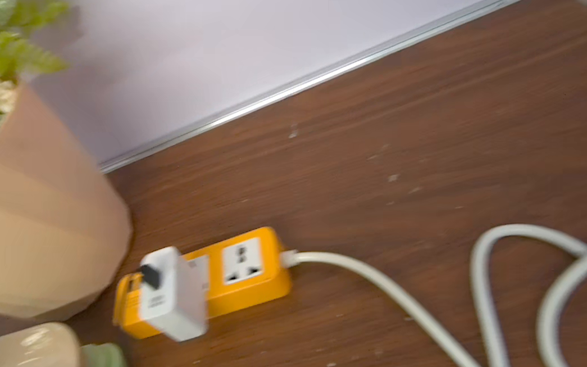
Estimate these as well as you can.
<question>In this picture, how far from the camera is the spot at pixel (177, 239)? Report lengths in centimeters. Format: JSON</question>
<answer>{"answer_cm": 40.0}</answer>
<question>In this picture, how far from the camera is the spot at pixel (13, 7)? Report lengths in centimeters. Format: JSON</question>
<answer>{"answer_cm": 28.8}</answer>
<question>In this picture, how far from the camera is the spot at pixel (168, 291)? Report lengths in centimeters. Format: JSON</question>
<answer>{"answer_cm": 26.1}</answer>
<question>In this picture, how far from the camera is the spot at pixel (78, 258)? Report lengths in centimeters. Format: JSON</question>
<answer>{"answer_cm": 33.4}</answer>
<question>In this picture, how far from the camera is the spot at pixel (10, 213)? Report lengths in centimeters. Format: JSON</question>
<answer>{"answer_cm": 26.7}</answer>
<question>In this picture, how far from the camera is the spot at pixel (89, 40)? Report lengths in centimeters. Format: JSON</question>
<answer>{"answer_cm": 40.1}</answer>
